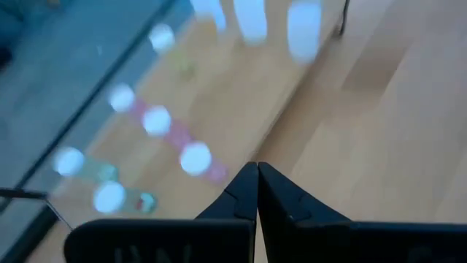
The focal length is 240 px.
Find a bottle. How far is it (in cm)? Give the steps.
Position in the image: (75, 165)
Endpoints: (54, 159), (117, 170)
Size in the image = √((117 - 54)² + (170 - 159)²) = 64 px
Real size ≈ 6.6 cm
Distance = focal length × real size / size in the image = 240 × 6.6 / 64 = 24.8 cm
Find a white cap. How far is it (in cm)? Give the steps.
Position in the image: (109, 193)
Endpoints: (93, 197), (125, 197)
Size in the image = 125 - 93 = 32 px
Real size ≈ 2.8 cm
Distance = focal length × real size / size in the image = 240 × 2.8 / 32 = 21.0 cm
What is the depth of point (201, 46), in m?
0.326
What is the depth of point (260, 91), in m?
0.278
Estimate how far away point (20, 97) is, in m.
1.845
